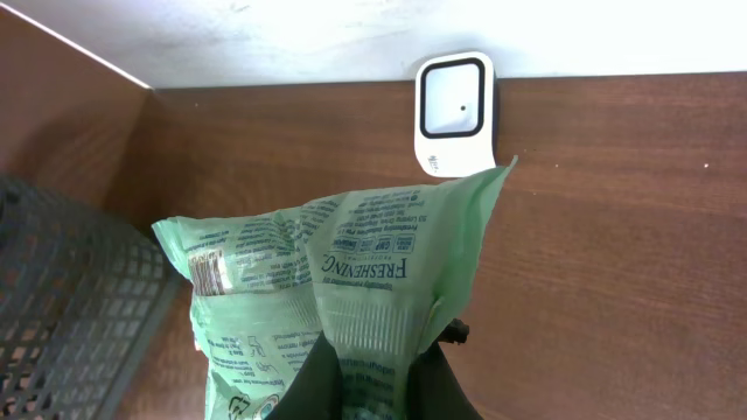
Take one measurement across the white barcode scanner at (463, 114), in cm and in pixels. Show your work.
Actual size ≈ 9.0 cm
Edge pixels: (416, 114), (496, 114)
Apparent size = 496 - 416 = 80 px
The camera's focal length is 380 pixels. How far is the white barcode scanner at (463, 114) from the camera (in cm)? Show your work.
Depth = focal length * actual size / apparent size = 380 * 9.0 / 80 = 42.8 cm
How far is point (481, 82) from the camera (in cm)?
40.6
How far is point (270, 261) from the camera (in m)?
0.106
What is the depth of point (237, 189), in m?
0.662
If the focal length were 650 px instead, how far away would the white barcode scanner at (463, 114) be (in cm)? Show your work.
Depth = focal length * actual size / apparent size = 650 * 9.0 / 80 = 73.1 cm
